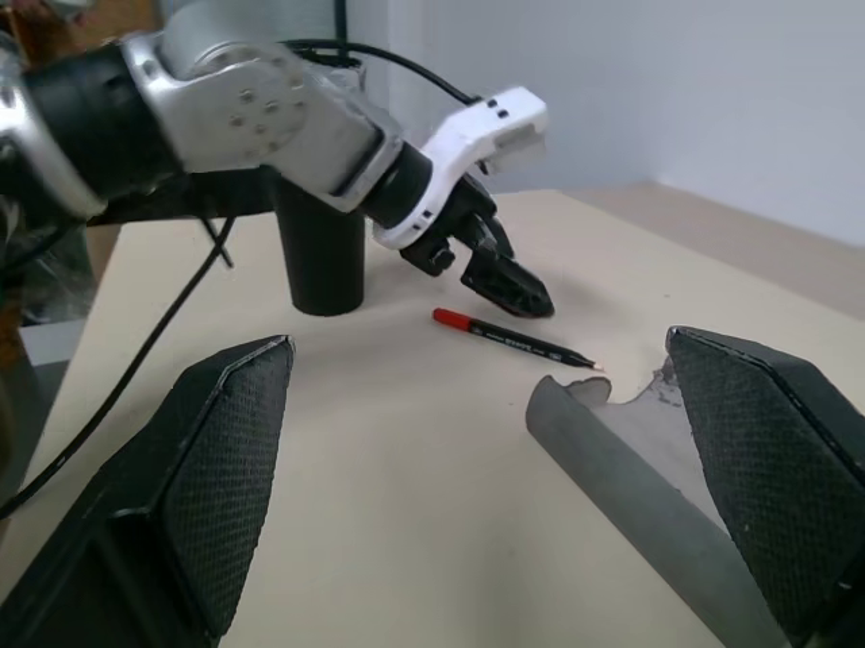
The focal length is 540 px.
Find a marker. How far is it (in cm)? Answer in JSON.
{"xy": [514, 338], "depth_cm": 37.2}
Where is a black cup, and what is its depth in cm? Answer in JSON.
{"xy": [325, 257], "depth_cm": 38.8}
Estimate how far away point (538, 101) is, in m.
0.318
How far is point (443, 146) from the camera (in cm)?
32.1
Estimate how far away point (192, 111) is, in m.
0.221
